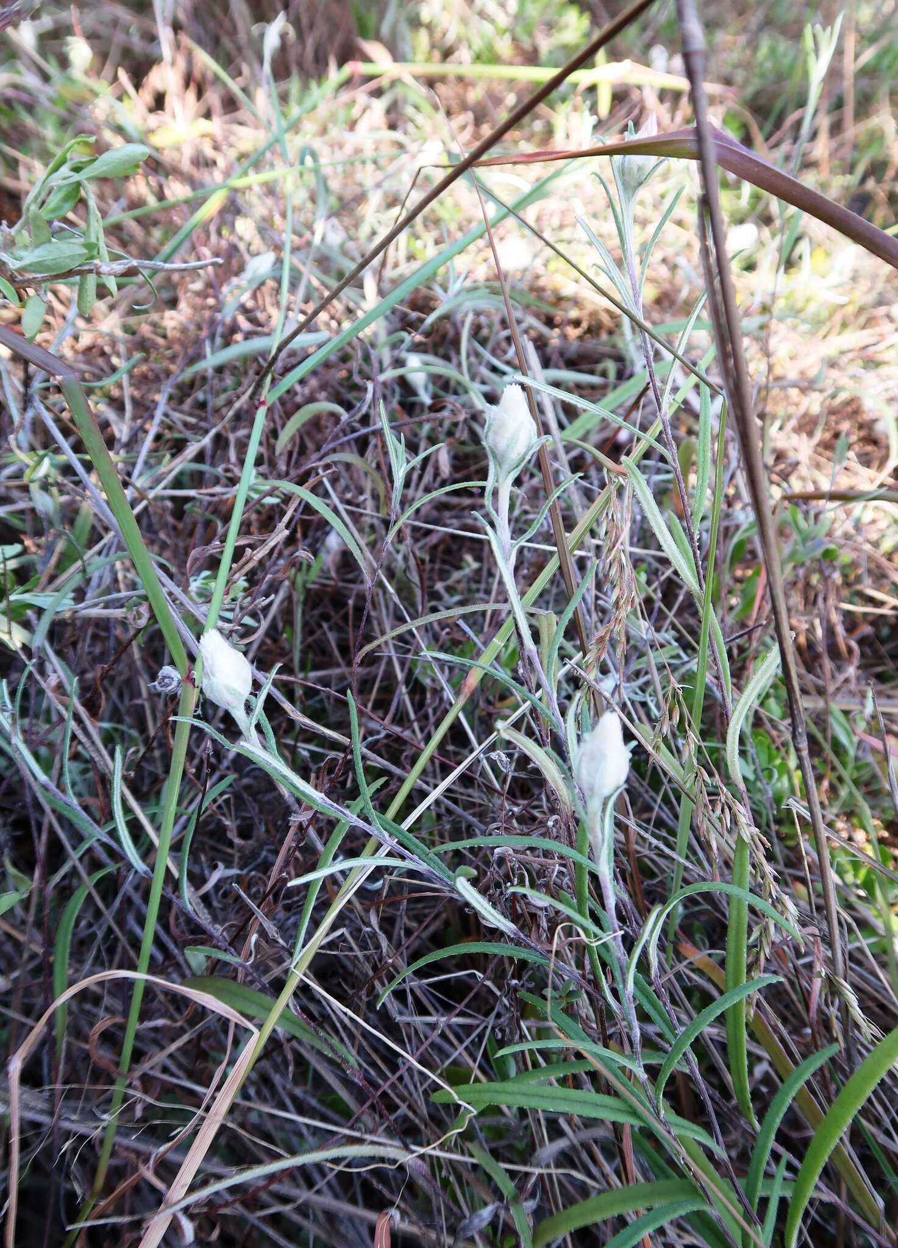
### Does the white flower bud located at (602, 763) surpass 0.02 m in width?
No.

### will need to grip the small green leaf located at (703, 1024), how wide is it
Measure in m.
0.003 m.

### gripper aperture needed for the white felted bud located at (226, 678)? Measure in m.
0.011 m.

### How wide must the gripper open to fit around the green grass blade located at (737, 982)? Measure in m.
0.004 m.

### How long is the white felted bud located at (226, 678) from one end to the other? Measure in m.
0.024 m.

